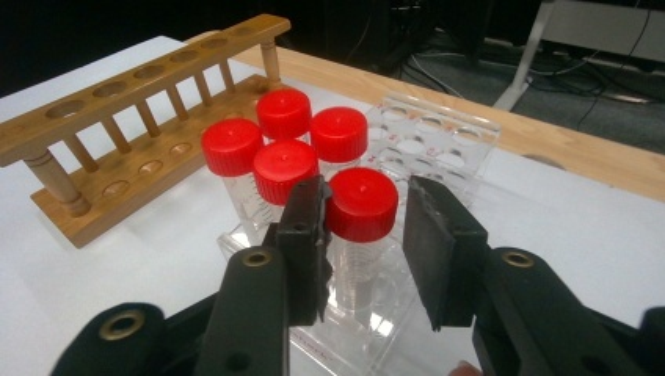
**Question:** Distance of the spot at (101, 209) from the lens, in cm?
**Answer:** 24.8

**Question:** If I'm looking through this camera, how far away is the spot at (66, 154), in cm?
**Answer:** 32.2

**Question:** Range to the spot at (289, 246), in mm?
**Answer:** 69

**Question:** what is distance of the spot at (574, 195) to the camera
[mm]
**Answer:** 259

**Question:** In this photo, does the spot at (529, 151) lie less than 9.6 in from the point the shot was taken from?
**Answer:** no

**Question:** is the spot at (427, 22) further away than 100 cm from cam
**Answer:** yes

